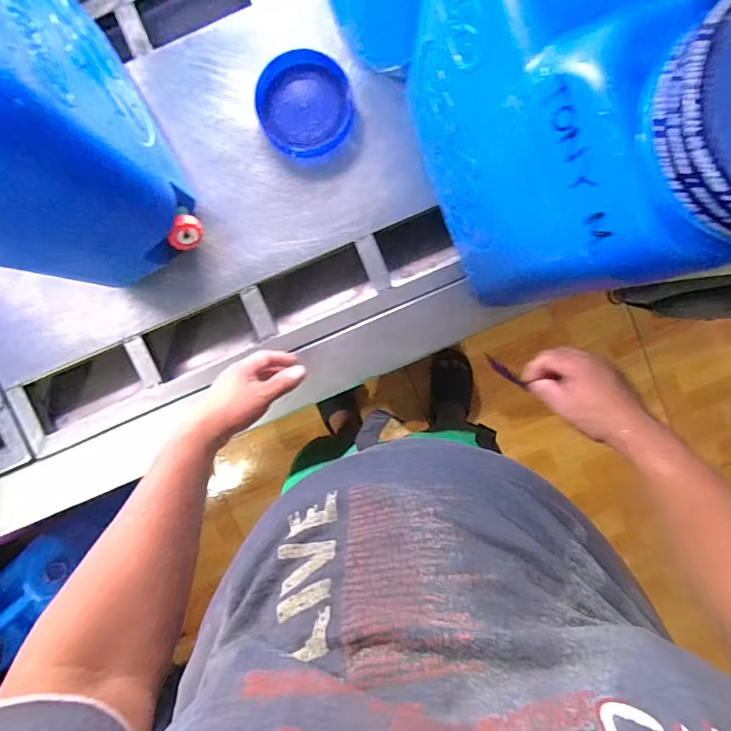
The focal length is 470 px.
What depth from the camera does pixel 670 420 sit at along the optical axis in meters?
1.343

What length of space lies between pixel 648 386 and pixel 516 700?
133.8 centimetres

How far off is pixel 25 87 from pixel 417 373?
1094 millimetres

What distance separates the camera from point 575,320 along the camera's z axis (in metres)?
1.255

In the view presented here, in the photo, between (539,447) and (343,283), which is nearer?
(343,283)

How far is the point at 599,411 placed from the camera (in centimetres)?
44.6

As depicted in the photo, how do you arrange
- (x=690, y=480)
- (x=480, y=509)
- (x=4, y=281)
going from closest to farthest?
(x=480, y=509)
(x=690, y=480)
(x=4, y=281)

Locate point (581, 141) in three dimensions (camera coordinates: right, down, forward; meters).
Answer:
(0.125, -0.130, 0.271)

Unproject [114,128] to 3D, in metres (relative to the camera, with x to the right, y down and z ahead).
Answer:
(-0.226, -0.213, 0.421)

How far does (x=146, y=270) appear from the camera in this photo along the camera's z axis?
0.602 meters

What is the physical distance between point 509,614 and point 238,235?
568 mm

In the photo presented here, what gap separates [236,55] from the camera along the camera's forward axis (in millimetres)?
640

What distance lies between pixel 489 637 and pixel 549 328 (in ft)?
3.832

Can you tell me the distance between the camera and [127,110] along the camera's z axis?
47.9 cm

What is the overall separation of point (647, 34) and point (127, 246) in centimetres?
49.4

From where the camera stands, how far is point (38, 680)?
0.952 feet

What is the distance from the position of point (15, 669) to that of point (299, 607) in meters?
0.192

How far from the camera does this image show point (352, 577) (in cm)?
26.9

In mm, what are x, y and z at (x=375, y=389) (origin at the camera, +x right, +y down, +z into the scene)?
(27, 68, 1312)

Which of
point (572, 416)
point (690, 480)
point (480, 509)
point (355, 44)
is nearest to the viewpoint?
point (480, 509)

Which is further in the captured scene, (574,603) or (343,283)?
(343,283)

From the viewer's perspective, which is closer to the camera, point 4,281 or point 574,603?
point 574,603

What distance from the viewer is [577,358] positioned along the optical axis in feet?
1.549
